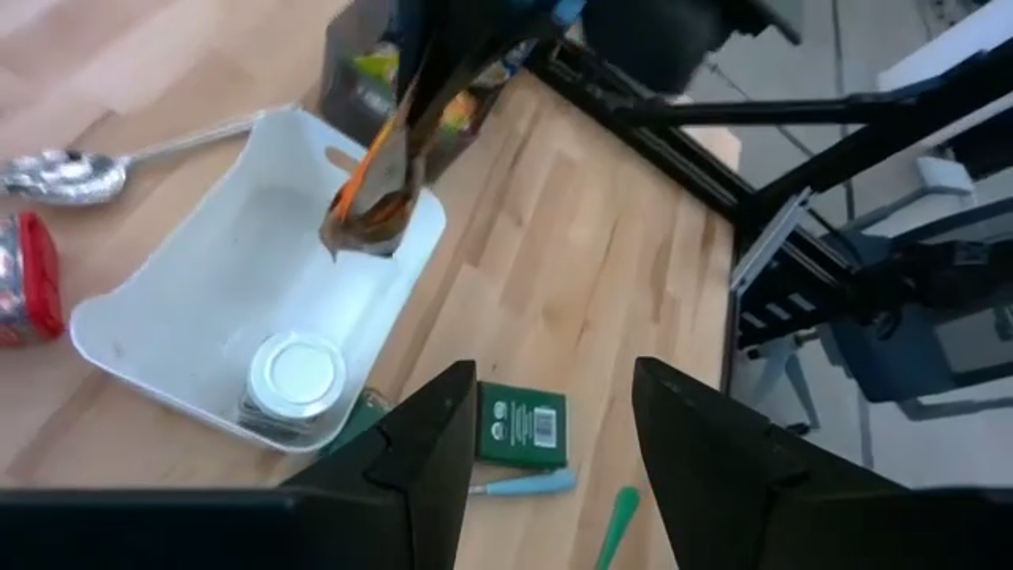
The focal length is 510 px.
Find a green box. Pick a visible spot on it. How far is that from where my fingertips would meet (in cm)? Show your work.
Where the fingertips would meet: at (558, 379), depth ≈ 11.0 cm
Green box: at (523, 412), depth ≈ 39.7 cm
Ahead = object depth − fingertip depth = 39.7 − 11.0 = 28.7 cm
Right of the fingertips ≈ -0.1 cm
Down from the fingertips ≈ 7.6 cm
Total distance = √(ahead² + right² + down²) = √(28.7² + (-0.1)² + 7.6²) = 29.7 cm
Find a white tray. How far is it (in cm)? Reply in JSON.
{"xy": [241, 279], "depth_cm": 35.6}
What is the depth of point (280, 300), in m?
0.365
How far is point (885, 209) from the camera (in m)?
1.554
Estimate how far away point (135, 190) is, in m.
0.347
